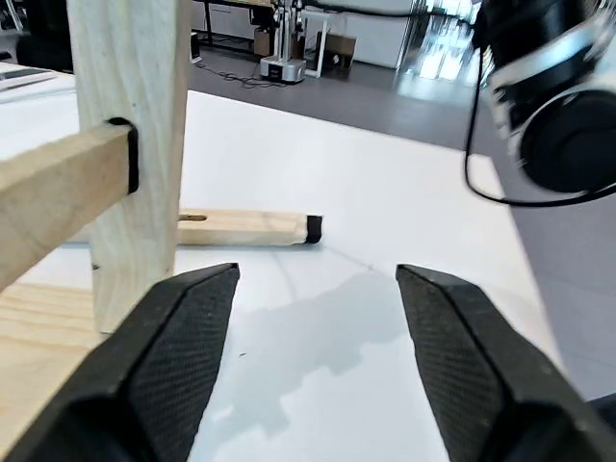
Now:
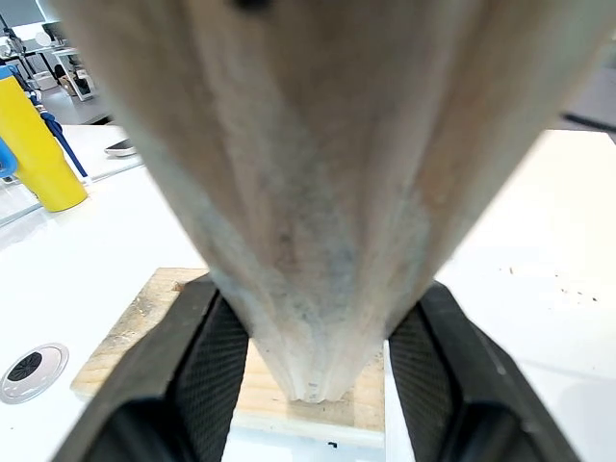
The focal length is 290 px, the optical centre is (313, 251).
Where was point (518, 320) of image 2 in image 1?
[351, 335]
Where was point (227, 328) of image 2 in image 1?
on the gripper
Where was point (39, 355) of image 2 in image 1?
out of view
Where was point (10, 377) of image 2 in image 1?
out of view
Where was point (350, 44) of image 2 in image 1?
out of view
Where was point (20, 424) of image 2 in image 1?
out of view
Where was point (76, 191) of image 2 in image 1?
out of view
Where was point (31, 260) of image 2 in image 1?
out of view
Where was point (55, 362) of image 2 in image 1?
out of view
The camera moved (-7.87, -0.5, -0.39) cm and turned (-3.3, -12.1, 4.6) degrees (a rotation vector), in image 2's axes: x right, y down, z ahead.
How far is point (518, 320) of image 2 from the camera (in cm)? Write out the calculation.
Match in image 1: (351, 335)
Lens distortion: small
Corrected for the turn = (351, 335) rotated by (3.3, 12.1, -4.6) degrees = (421, 315)
Disparity in x = 421 - 518 = -97 px
Pixels from centre = 421 - 313 = 108 px
Depth = (focal length * move right - pixels from centre * move ahead) / disparity = (290 * (-7.87) - 108 * (-0.39)) / (-97) = (-2282.3 - (-42.12)) / (-97) = -2240.18 / (-97) = 23.1 cm
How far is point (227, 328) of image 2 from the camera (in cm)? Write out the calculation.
Match in image 1: it moves with the camera, so can't triangulate
Depth ~ 6.9 cm
